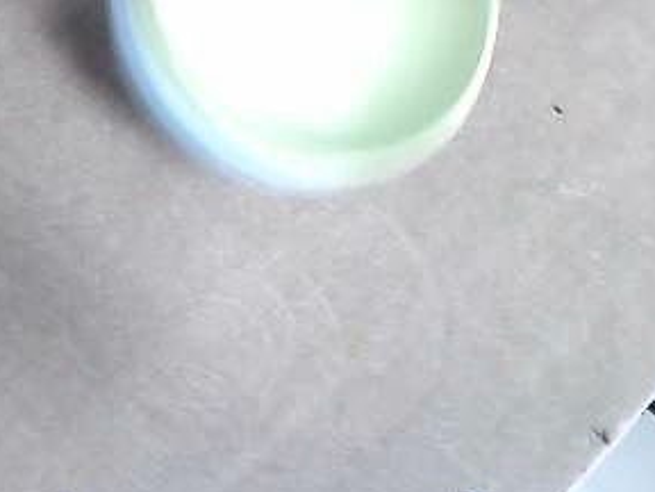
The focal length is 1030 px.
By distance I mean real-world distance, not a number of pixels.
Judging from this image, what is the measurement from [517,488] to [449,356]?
66 mm

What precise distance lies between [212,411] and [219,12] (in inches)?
6.40

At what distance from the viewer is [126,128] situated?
46.1 centimetres

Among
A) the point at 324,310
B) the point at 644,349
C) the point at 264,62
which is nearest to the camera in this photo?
the point at 264,62

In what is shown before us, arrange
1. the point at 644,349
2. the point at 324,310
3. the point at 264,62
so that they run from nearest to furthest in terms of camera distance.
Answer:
the point at 264,62 < the point at 324,310 < the point at 644,349

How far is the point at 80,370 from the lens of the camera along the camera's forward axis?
1.386 feet

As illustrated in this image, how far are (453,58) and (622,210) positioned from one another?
0.17 meters

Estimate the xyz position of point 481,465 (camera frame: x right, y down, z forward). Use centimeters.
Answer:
(6.8, 9.8, 46.0)

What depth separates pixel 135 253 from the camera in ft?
1.46

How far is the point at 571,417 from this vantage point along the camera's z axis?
47.9 centimetres

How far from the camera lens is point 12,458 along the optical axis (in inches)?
15.91

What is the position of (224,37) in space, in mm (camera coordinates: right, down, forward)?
(-39, -77, 390)

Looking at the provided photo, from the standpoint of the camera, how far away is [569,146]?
0.53 m

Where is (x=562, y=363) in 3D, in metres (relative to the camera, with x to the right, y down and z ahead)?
(0.109, 0.055, 0.486)

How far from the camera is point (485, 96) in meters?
0.52

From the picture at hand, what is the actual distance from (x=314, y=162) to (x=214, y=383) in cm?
12.0

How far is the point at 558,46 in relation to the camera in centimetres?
54.1

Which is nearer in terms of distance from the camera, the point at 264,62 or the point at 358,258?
the point at 264,62

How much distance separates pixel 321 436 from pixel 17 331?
13.7 cm

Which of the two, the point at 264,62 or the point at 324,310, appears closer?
the point at 264,62

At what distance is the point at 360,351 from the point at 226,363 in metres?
0.06

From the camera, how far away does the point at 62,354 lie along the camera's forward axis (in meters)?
0.42
